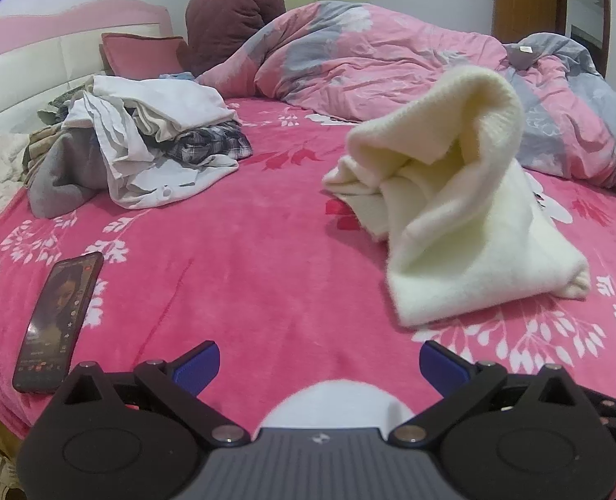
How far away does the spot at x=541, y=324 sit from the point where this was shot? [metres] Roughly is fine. 0.21 m
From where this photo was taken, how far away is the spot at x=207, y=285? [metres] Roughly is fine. 0.25 m
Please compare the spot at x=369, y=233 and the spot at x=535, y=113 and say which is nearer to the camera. the spot at x=369, y=233
